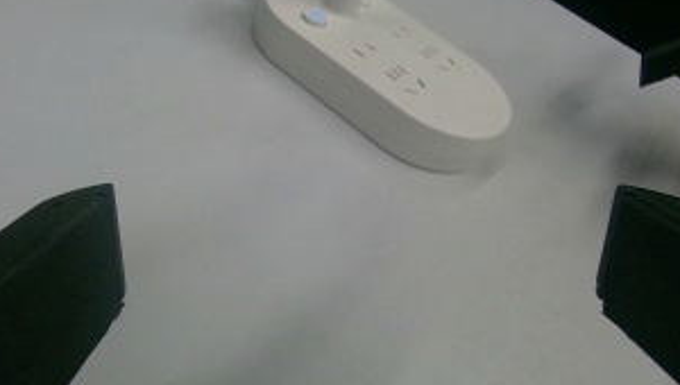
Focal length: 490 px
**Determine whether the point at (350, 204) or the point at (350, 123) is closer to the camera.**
The point at (350, 204).

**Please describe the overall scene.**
A white, rounded power strip with several outlet slots and a bluish button lies on a plain, pale grey surface near the top of the view. Dark gripper fingers appear at the left and right edges, and another dark object is partly visible in the upper right corner. The surface between the fingers is empty, with some soft shadows.

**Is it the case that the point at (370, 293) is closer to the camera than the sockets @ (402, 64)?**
Yep.

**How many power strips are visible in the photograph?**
One power strip.

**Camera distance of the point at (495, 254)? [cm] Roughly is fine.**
Approx. 26 centimeters.

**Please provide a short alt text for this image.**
A white power strip with rounded ends rests on a pale surface, with dark gripper jaws at the edges of the view.

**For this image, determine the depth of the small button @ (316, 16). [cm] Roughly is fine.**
Approx. 29 centimeters.

